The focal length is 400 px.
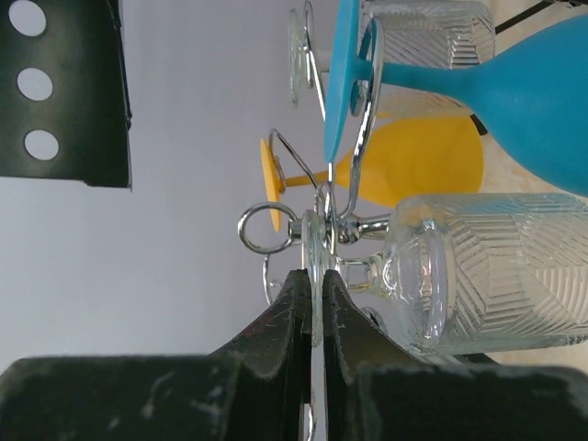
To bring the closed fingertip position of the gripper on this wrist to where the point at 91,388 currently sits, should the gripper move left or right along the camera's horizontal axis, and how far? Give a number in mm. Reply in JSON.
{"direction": "left", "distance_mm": 26}

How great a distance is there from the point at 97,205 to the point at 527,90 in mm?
644

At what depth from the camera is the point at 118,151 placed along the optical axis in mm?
307

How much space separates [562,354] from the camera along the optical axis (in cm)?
42.4

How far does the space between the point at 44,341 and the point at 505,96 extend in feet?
2.42

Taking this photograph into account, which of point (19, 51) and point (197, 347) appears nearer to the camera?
point (19, 51)

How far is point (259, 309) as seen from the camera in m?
0.72

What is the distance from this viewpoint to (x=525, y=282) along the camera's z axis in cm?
13.8

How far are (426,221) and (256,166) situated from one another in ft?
1.84

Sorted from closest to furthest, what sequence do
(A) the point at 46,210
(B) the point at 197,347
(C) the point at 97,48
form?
(C) the point at 97,48 → (A) the point at 46,210 → (B) the point at 197,347

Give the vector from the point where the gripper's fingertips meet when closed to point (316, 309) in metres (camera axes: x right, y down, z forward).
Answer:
(-0.003, 0.003, -0.039)

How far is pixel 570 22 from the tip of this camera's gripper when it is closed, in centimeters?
14.4

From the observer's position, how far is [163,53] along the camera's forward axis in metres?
0.64

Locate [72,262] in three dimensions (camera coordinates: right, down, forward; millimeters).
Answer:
(-347, 66, 652)

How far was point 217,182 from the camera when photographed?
0.68 meters

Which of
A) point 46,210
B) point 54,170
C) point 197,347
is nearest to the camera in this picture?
point 54,170

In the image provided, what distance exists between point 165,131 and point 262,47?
0.688 ft

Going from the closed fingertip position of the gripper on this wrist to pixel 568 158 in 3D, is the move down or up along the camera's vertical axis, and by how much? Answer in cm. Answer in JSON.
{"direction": "up", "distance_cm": 4.5}

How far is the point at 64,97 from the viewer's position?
0.979 ft

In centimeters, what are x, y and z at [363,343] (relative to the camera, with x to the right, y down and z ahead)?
(1.4, 2.5, 8.0)

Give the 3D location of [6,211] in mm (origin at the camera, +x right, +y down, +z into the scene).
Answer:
(-426, -13, 626)

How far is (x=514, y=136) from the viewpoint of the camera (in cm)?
14.9

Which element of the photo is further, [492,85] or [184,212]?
[184,212]

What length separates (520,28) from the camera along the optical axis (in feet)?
1.60

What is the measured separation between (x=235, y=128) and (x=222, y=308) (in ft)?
1.02

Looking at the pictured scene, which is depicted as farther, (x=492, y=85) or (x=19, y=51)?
(x=19, y=51)

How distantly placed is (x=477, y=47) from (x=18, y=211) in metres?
0.66
